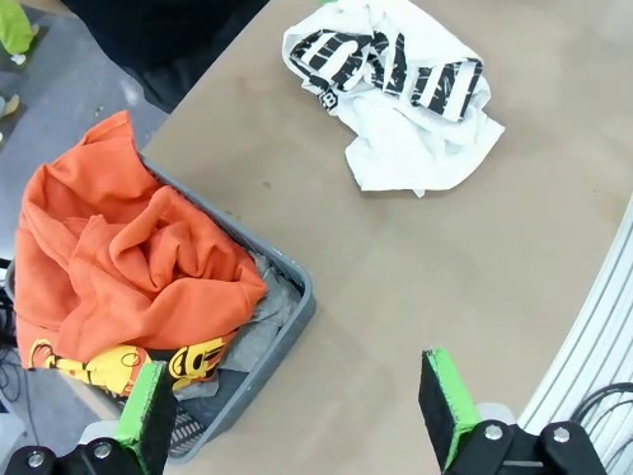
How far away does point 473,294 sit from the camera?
502mm

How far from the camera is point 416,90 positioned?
1.739ft

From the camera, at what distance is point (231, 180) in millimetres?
578

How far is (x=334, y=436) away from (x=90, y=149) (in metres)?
0.421

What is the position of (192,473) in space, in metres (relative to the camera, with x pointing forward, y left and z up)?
(0.491, 0.146, -0.286)

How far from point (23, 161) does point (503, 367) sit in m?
1.998

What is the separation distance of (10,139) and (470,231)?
207.1 centimetres

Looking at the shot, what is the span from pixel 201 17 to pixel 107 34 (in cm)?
17.6

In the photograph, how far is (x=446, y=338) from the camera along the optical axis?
49.4 cm

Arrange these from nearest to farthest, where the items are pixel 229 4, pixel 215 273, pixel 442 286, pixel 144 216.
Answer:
pixel 144 216
pixel 215 273
pixel 442 286
pixel 229 4

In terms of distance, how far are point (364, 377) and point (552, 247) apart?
27.0 cm

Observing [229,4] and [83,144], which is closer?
[83,144]

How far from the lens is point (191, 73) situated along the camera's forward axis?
2.816 feet

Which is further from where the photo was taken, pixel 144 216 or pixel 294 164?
pixel 294 164

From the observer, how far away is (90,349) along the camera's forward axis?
373 millimetres

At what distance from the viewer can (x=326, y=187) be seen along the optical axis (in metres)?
0.558

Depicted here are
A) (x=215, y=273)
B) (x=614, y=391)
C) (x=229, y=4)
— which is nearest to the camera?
(x=215, y=273)

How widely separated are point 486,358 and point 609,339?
27.8cm

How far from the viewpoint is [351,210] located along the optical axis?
1.791ft

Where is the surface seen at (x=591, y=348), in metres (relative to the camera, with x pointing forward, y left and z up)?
(0.591, -0.413, -0.169)

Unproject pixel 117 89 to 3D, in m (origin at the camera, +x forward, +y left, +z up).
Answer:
(1.725, 0.827, 0.616)

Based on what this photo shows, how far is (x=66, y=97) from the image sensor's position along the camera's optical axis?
176.6cm

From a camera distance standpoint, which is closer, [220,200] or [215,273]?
[215,273]
